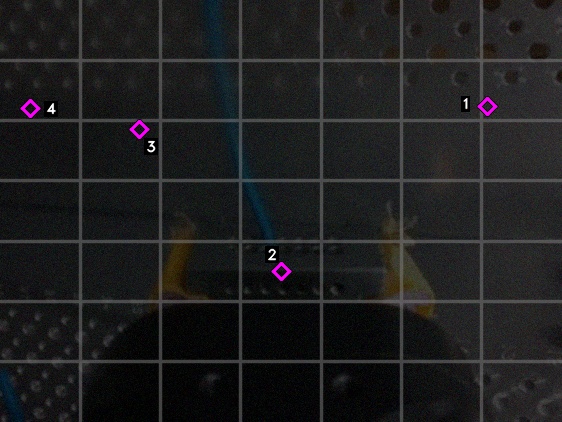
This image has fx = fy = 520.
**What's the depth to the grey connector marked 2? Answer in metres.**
Depth: 0.110 m.

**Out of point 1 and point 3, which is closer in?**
Pretty sure it's point 1.

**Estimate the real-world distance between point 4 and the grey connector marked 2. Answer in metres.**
Somewhere around 0.245 m.

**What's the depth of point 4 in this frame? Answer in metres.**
Somewhere near 0.298 m.

